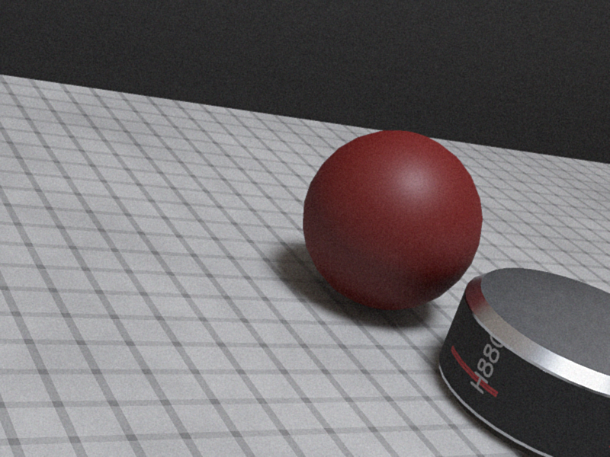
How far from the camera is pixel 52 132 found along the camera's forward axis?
1.562 ft

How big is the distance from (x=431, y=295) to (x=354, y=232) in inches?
1.57

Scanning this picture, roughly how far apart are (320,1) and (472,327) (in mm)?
400

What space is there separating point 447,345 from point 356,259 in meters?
0.043

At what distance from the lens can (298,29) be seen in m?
0.705

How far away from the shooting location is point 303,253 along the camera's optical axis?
0.437 metres

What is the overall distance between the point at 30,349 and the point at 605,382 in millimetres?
170

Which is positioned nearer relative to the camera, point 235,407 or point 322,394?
point 235,407

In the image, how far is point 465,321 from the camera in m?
0.354

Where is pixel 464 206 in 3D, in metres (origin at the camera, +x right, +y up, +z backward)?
(0.056, 0.008, -0.379)

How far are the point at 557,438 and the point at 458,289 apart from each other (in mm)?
128

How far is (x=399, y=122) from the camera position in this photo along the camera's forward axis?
0.779 metres

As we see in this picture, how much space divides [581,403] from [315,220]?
0.114 metres

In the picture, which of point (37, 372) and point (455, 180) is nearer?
point (37, 372)

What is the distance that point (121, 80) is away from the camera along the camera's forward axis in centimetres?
66.5

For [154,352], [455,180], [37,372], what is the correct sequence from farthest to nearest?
[455,180] → [154,352] → [37,372]

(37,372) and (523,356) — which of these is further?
(523,356)

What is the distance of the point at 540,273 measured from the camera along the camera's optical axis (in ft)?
1.290

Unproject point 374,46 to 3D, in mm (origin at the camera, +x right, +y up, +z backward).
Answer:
(47, 125, -738)

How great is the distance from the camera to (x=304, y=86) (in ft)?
2.388

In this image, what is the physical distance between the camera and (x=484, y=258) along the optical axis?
0.497 m

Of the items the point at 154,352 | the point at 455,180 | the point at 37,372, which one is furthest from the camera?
the point at 455,180

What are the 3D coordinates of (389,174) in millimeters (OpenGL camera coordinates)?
(29, 19, -373)
